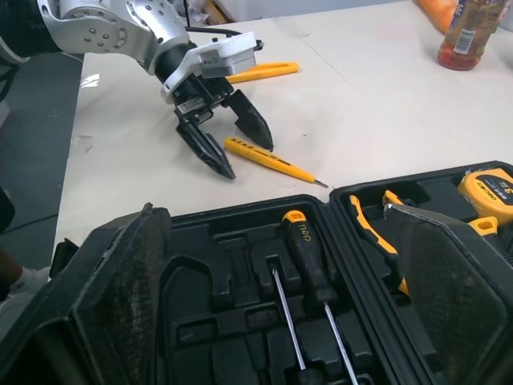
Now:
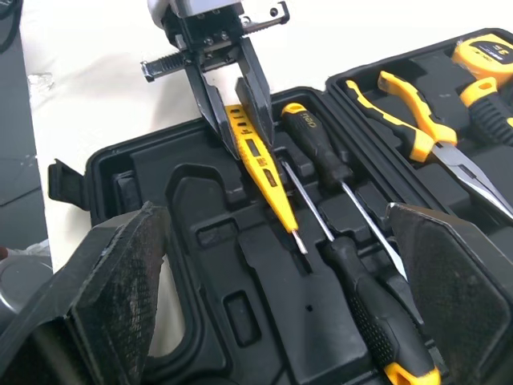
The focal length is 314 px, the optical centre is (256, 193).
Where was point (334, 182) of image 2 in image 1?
[317, 303]
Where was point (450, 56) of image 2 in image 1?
[457, 186]
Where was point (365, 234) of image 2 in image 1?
[336, 368]
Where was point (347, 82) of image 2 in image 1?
[350, 197]
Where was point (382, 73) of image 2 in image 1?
[387, 192]
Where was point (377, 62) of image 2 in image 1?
[384, 181]
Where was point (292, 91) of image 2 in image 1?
[296, 198]
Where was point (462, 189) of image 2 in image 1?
hidden
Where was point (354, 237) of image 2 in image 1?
[325, 370]
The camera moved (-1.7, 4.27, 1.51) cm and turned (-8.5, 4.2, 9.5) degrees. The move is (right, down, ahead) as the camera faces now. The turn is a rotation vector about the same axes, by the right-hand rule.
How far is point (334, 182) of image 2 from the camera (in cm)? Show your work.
Match in image 1: (317, 303)
Lens distortion: small
With the camera's turn undone = (317, 303) rotated by (8.5, -4.2, -9.5) degrees = (304, 243)
Disparity in y = 243 − 182 = 61 px
Pixels from centre = 243 − 193 = 50 px
Depth = (focal length × move down − pixels from centre × move ahead) ÷ disparity = (314 × 4.27 − 50 × 1.51) ÷ 61 = (1340.78 − 75.5) ÷ 61 = 1265.28 ÷ 61 = 20.7 cm
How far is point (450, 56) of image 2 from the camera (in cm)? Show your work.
Match in image 1: (457, 186)
Lens distortion: small
With the camera's turn undone = (457, 186) rotated by (8.5, -4.2, -9.5) degrees = (422, 110)
Disparity in y = 110 − 56 = 54 px
Pixels from centre = 110 − 193 = -83 px
Depth = (focal length × move down − pixels from centre × move ahead) ÷ disparity = (314 × 4.27 − (-83) × 1.51) ÷ 54 = (1340.78 − (-125.33)) ÷ 54 = 1466.11 ÷ 54 = 27.2 cm
